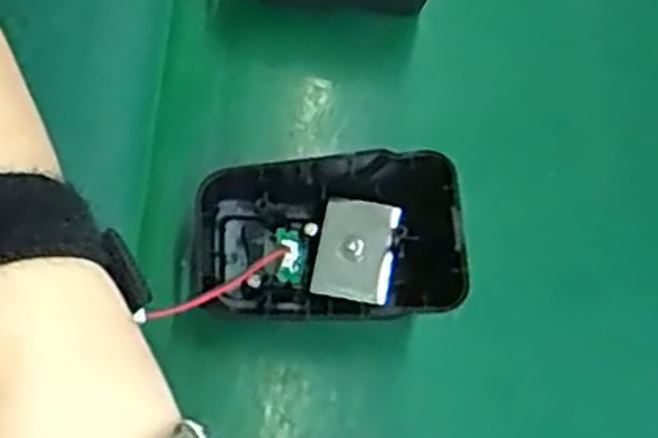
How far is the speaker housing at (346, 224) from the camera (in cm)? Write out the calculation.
Edge pixels: (192, 254), (464, 227)
Real size ~ 7.4 cm
Size in pixels = sqrt((464 - 192)**2 + (254 - 227)**2) = 273 px
Focal length ~ 940 px
Distance = focal length * real size / size in pixels = 940 * 7.4 / 273 = 25.5 cm
